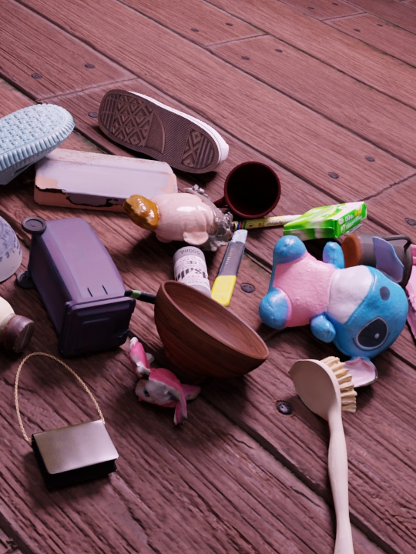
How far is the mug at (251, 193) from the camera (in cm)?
111.0
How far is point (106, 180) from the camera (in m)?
1.058
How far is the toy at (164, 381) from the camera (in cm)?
77.7
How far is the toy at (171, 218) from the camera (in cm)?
99.0
